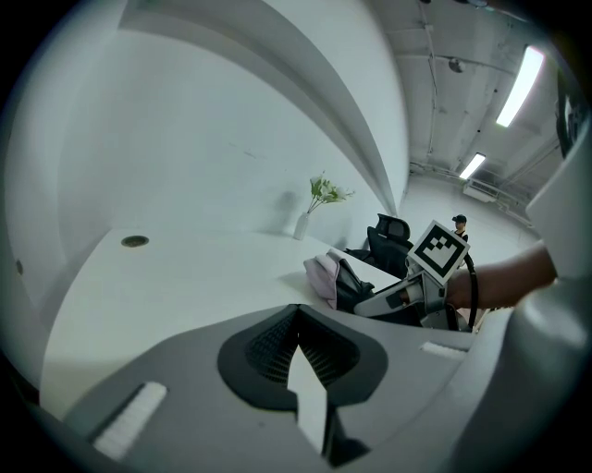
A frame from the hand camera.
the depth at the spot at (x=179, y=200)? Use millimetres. 333 millimetres
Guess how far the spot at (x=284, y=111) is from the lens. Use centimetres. 44.7 centimetres
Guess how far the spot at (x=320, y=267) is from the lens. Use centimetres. 27.7 centimetres
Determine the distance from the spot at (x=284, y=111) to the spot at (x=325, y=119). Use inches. 11.1 inches
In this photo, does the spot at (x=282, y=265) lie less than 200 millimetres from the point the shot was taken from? no
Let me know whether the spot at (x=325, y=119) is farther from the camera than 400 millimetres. yes
